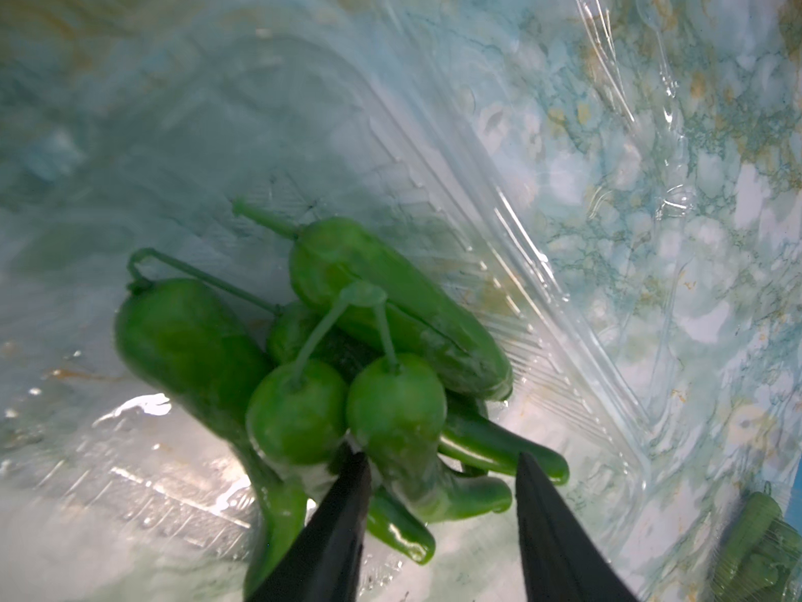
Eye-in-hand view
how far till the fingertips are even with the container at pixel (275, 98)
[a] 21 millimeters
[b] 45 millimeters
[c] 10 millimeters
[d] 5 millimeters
[b]

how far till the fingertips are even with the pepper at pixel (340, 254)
14 millimeters

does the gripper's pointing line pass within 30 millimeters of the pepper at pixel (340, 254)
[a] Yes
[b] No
[b]

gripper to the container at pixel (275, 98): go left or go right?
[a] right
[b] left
[b]

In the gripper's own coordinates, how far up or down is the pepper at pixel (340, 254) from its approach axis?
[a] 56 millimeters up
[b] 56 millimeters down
[a]

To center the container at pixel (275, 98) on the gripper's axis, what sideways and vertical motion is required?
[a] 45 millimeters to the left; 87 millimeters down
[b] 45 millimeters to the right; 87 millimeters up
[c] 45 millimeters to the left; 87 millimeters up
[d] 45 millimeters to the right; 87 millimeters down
[c]

